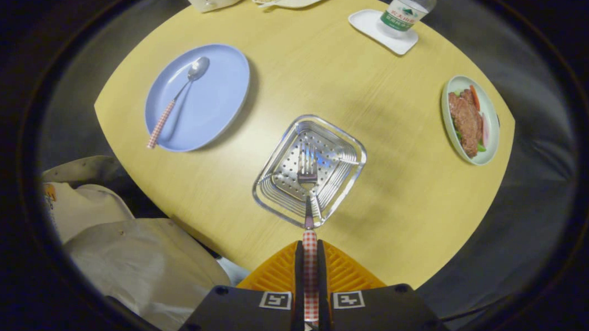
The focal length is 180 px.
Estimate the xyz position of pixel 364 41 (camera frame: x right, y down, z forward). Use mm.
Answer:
(115, -257, 232)

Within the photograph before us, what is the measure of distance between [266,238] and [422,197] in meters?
0.276

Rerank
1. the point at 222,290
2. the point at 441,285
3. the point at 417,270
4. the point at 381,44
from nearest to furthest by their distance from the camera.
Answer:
the point at 222,290 < the point at 381,44 < the point at 417,270 < the point at 441,285

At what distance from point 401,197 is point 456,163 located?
5.49 inches

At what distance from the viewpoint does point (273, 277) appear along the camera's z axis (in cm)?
8.5

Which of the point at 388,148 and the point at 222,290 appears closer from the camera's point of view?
the point at 222,290

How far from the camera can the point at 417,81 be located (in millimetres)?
230

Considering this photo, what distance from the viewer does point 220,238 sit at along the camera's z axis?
0.284 metres

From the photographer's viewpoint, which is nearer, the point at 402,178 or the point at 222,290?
the point at 222,290

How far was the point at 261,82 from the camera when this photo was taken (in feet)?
0.828

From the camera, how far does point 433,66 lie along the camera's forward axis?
0.727ft

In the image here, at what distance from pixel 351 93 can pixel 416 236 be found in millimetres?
307

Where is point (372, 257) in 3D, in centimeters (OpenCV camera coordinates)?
(13.7, 19.0, 26.5)

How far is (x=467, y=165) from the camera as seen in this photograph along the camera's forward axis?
9.10 inches

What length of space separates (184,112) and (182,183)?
0.467 feet

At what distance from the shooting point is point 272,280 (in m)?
0.083

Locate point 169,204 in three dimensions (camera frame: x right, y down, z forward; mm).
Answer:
(-248, 82, 288)

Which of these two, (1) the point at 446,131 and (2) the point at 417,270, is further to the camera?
(2) the point at 417,270

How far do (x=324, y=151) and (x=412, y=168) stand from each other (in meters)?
0.152

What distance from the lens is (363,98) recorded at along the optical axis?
9.58 inches

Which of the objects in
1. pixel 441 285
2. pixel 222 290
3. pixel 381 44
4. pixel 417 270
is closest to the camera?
pixel 222 290

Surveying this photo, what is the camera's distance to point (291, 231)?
0.270m

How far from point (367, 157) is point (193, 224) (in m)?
0.331
